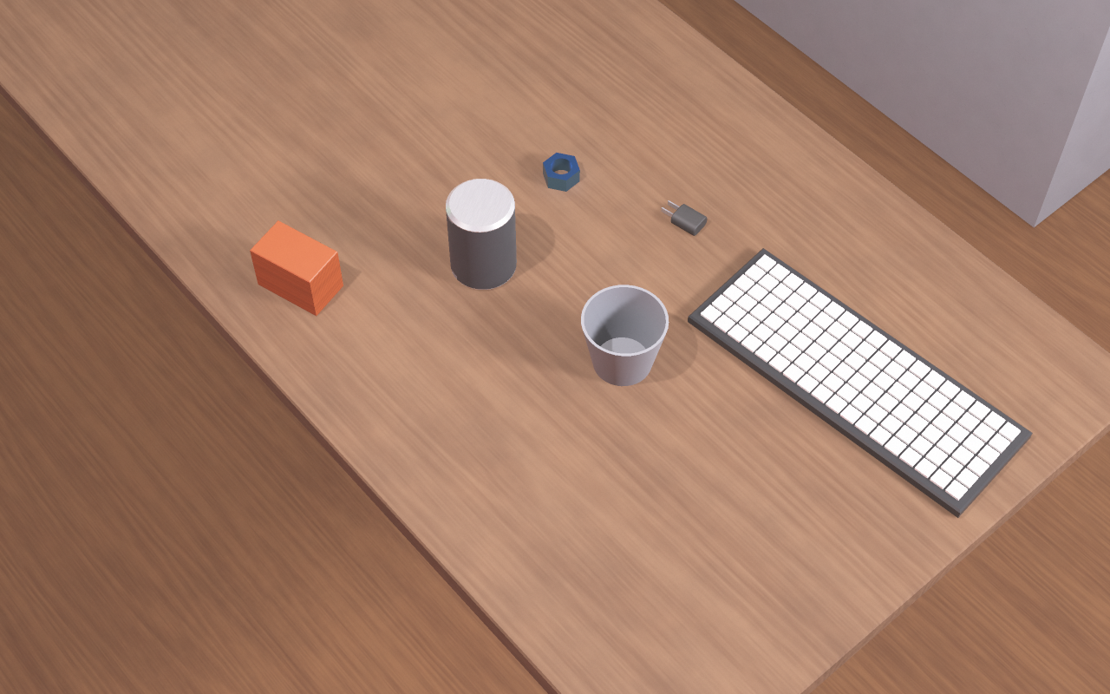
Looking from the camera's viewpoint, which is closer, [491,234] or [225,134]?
[491,234]

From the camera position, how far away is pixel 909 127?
303.5cm

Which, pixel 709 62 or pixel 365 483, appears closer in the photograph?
pixel 365 483

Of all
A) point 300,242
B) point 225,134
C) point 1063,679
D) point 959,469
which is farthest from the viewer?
point 1063,679

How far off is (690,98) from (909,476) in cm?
57.1

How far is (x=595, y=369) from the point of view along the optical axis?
1.761 metres

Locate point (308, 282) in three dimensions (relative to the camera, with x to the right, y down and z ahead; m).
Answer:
(-0.263, -0.069, 1.761)

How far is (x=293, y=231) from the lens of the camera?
1.799 meters

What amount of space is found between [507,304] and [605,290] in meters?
0.135

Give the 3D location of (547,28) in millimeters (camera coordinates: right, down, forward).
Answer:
(-9, -399, 2066)

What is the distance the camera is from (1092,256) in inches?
113.59

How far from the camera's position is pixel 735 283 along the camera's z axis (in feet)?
5.959

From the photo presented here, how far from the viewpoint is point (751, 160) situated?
1.941 meters

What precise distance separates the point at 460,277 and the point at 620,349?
7.77 inches

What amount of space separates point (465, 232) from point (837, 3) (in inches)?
58.22

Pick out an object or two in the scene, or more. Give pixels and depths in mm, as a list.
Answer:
- keyboard (861, 381): 1742 mm
- nut (561, 164): 1924 mm

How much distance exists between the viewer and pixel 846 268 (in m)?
1.850

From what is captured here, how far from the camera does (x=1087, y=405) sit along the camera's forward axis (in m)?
1.745
